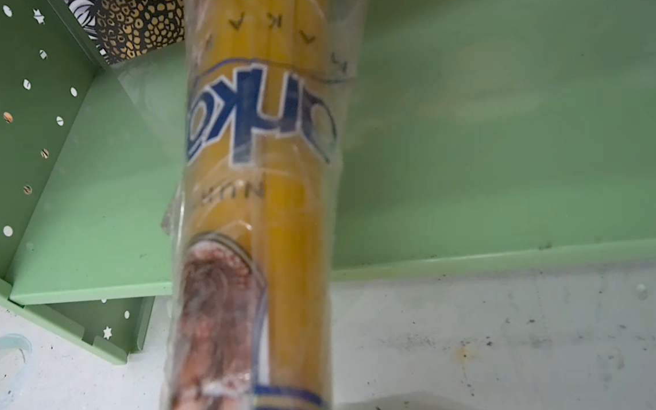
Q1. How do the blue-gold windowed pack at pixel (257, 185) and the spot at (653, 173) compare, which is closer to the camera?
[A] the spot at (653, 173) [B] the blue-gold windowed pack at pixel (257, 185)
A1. B

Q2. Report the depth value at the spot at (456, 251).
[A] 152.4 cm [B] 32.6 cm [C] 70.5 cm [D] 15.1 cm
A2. D

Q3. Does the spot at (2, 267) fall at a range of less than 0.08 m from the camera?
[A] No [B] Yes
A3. A

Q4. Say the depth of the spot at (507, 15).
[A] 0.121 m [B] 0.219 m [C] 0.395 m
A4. B

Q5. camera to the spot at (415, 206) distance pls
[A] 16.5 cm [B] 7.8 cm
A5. A

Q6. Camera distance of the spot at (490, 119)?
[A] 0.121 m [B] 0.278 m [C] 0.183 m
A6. C

